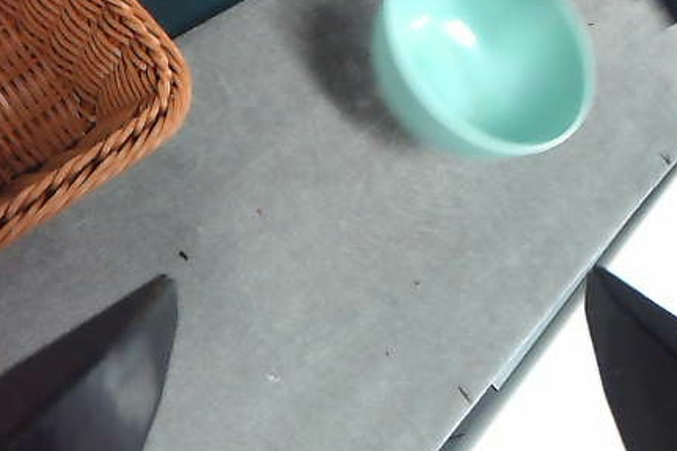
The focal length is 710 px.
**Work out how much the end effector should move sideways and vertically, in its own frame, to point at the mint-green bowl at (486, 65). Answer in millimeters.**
It's 60 millimeters right and 48 millimeters down in the gripper's frame.

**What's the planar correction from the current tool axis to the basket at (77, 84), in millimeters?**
To line the gripper up with the basket at (77, 84) in its own frame, it should move 149 millimeters left and 34 millimeters down.

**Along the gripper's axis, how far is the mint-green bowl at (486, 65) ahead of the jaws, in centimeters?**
Approx. 30.9 centimeters.

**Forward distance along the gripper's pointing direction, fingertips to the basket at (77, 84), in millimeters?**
225 millimeters more.

